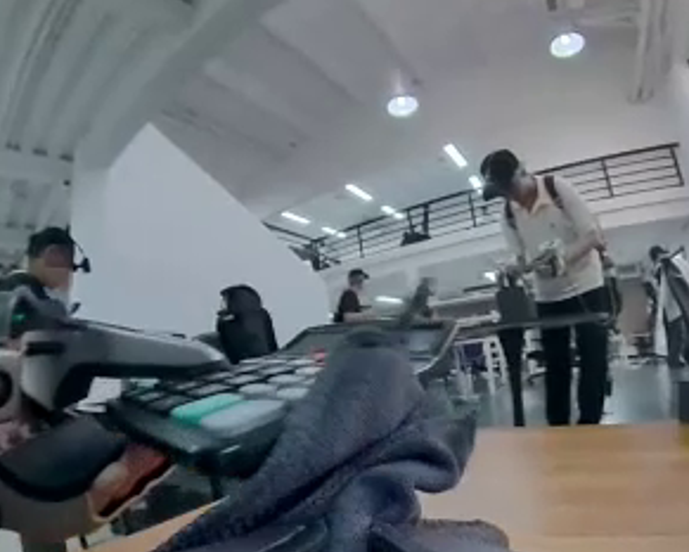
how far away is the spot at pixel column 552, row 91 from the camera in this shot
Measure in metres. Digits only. 5.737
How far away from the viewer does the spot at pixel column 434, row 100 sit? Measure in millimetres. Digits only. 6749
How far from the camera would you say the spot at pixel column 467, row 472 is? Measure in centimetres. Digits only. 47.4
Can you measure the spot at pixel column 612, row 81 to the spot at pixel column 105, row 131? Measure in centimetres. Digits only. 730.9
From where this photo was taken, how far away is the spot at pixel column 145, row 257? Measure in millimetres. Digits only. 3092
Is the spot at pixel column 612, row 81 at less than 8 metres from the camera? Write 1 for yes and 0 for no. 1
